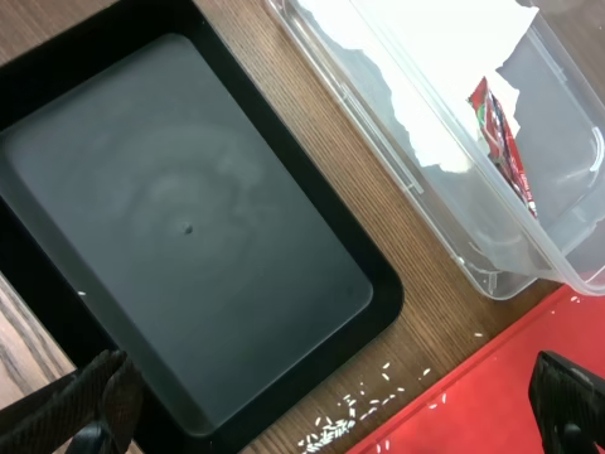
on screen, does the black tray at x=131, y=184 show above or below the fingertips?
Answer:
above
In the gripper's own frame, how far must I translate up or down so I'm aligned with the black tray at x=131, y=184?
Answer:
2.6 cm down
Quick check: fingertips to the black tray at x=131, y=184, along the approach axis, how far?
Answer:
19.8 cm
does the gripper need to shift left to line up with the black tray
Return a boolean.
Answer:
true
